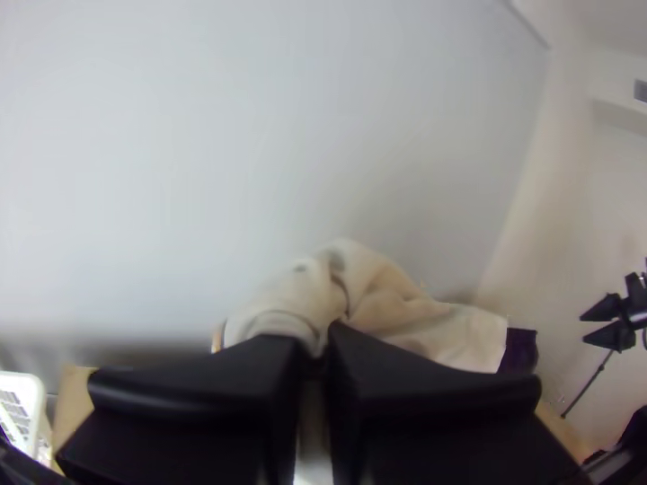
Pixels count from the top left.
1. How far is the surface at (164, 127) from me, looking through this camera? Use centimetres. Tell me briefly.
Approximately 56.1cm.
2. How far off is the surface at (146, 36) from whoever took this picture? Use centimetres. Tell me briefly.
Close to 46.1cm.
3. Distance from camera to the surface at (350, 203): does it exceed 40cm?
Yes
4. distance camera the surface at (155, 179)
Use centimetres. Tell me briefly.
Roughly 59.5cm.
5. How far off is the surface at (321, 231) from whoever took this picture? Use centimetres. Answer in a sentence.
I'd say 80.7cm.
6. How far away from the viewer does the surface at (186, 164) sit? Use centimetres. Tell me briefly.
Somewhere near 61.1cm.
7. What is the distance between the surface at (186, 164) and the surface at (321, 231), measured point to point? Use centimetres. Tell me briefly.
About 37.7cm.
